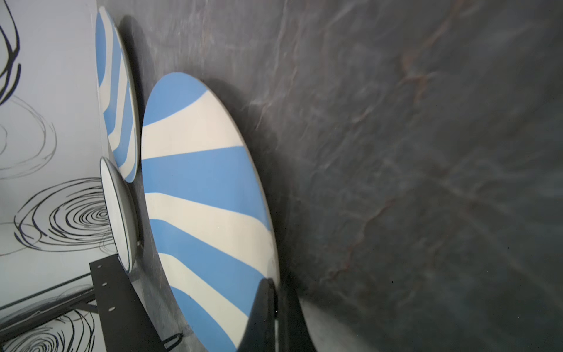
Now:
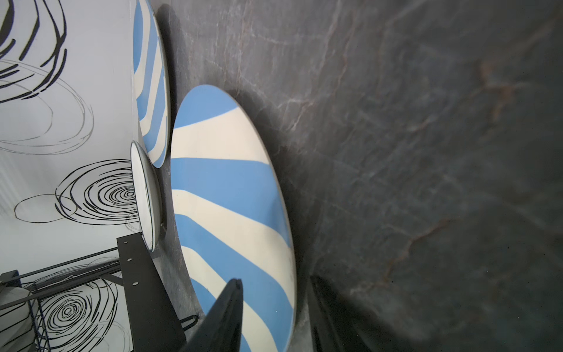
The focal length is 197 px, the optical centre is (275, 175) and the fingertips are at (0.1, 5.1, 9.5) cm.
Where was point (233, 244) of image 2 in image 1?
[213, 241]
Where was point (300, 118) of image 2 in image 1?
[261, 119]
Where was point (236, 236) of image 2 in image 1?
[215, 232]
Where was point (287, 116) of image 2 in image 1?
[250, 118]
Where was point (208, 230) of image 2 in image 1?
[186, 231]
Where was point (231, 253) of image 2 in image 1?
[211, 251]
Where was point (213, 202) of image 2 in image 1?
[190, 200]
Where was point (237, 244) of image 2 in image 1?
[216, 240]
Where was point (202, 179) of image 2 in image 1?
[176, 177]
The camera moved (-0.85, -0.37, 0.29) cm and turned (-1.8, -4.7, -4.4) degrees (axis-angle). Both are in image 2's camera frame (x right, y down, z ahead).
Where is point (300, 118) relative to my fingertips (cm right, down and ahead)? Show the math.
Match in image 1: (261, 119)
Lens distortion: small
Corrected for the turn = (261, 119) rotated by (1.8, 4.7, 4.4) degrees = (282, 112)
Disparity in x = 282 - 300 = -18 px
Pixels from centre = 282 - 275 = 7 px
Depth = (focal length * move right - pixels from centre * move ahead) / disparity = (197 * (-0.85) - 7 * 0.29) / (-18) = (-167.45 - 2.03) / (-18) = -169.48 / (-18) = 9.4 cm
Right of the camera = (x - centre x) * depth / focal length = (300 - 275) * 9.4 / 197 = 1.2 cm
Down from the camera = (y - centre y) * depth / focal length = (118 - 175) * 9.4 / 197 = -2.7 cm
Offset = (right, down, depth) - fingertips = (1.2, -2.7, 9.4) - (0.1, 5.1, 9.5) = (1.1, -7.8, -0.1) cm
Between the fingers? no
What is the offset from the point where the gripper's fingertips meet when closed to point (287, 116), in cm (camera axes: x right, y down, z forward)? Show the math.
Match in image 1: (250, 118)
Lens distortion: small
Corrected for the turn = (250, 118) rotated by (1.8, 4.7, 4.4) degrees = (271, 110)
Disparity in x = 271 - 287 = -16 px
Pixels from centre = 271 - 275 = -4 px
Depth = (focal length * move right - pixels from centre * move ahead) / disparity = (197 * (-0.85) - (-4) * 0.29) / (-16) = (-167.45 - (-1.16)) / (-16) = -166.29 / (-16) = 10.4 cm
Right of the camera ~ 0.6 cm
Down from the camera ~ -2.9 cm
Offset = (right, down, depth) - fingertips = (0.6, -2.9, 10.4) - (0.1, 5.1, 9.5) = (0.5, -8.0, 0.9) cm
Between the fingers? no
